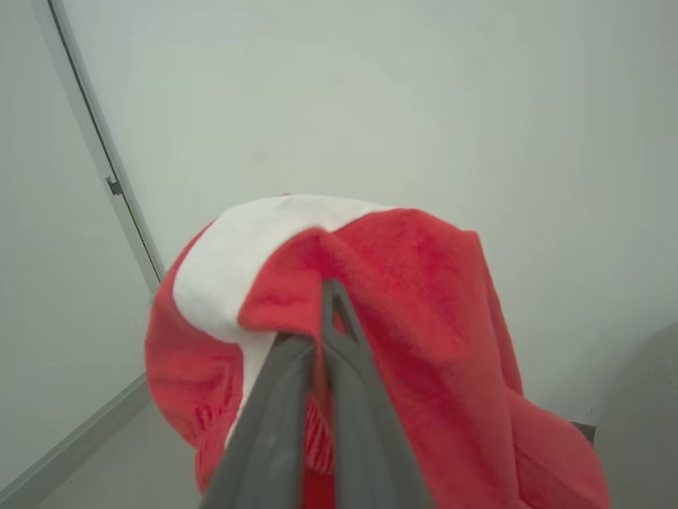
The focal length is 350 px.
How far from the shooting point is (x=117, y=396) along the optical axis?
2.271 feet

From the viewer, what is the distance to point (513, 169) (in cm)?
42.8

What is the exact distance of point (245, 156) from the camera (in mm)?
601

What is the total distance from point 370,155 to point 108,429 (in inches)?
29.37

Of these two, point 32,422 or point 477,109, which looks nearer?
point 477,109

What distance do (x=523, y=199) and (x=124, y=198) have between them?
2.390ft

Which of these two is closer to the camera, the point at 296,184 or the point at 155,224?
the point at 296,184

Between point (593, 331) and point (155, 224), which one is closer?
point (593, 331)

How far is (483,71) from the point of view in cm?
40.2

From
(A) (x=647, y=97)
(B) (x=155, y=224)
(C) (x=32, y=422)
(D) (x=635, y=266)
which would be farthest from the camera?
(B) (x=155, y=224)

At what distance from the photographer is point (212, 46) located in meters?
0.538

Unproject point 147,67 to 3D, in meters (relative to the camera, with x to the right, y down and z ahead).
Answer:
(-0.332, -0.325, 0.608)

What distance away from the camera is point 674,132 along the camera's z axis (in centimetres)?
34.6

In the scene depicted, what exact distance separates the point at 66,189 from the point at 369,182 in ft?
1.793

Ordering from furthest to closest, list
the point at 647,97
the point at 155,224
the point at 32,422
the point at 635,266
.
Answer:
1. the point at 155,224
2. the point at 32,422
3. the point at 635,266
4. the point at 647,97

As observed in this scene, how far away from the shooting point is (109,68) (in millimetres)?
649

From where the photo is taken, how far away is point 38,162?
1.894 feet

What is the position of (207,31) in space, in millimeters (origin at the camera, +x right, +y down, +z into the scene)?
(-195, -333, 529)

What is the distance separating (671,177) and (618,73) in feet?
0.410

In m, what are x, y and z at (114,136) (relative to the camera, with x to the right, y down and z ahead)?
(-0.467, -0.246, 0.720)

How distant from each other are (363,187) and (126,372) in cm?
63.5

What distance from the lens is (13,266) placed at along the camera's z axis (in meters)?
0.547

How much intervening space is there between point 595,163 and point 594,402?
0.363m
